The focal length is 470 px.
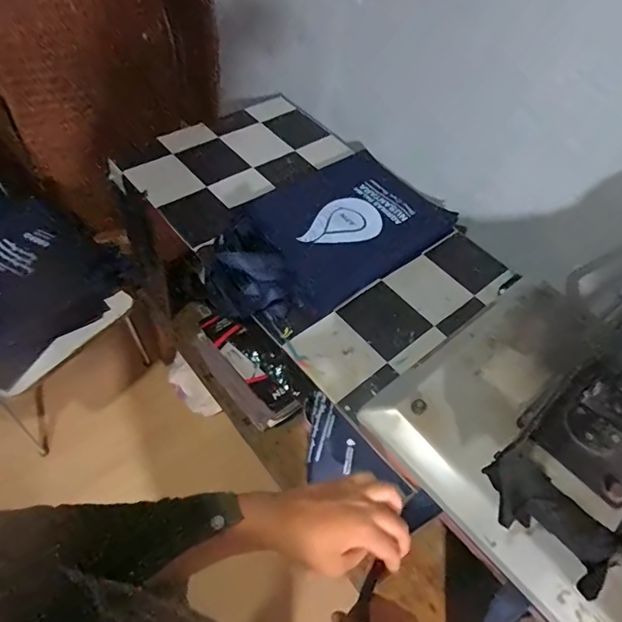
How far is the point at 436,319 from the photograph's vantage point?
90.8cm

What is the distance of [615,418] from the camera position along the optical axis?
50.5 centimetres

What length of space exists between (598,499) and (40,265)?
1328 millimetres

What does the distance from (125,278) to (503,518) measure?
3.979 feet

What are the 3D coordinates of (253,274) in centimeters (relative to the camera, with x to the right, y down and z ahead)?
(-10.2, -6.5, 83.0)

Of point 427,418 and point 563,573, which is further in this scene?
point 427,418

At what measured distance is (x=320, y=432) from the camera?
110.6 cm

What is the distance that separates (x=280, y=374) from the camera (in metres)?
1.17

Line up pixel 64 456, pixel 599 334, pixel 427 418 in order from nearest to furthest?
pixel 427 418
pixel 599 334
pixel 64 456

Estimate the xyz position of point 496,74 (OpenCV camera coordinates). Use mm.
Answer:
(406, -519, 1032)

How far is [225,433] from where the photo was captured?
5.209 feet

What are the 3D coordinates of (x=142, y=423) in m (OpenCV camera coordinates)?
(-0.558, 0.373, 1.561)

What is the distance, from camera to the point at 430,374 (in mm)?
580

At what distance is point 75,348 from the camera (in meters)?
1.17

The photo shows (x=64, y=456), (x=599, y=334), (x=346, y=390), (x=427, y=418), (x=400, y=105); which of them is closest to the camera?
(x=427, y=418)

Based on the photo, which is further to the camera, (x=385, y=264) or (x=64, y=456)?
(x=64, y=456)

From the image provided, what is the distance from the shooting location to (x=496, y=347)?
622 millimetres

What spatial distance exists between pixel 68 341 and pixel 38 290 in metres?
0.24

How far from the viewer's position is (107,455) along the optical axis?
154.9cm

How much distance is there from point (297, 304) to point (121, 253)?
69.1 cm

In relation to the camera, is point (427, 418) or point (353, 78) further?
point (353, 78)

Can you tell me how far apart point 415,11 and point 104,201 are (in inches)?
34.28

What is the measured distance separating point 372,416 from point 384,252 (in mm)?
504
